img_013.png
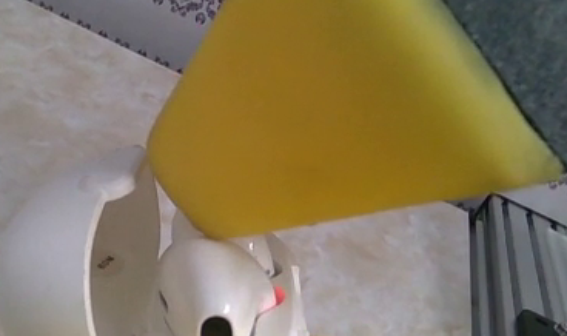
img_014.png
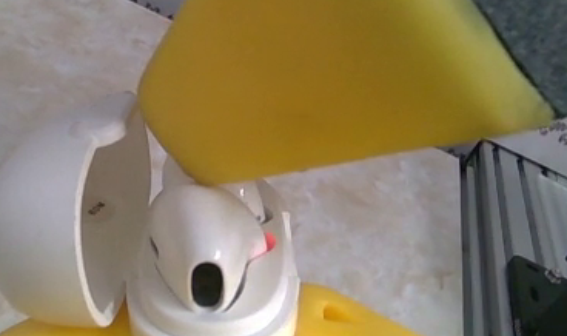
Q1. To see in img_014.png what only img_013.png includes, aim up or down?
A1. up

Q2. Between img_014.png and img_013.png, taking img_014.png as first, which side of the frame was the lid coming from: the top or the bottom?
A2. the top

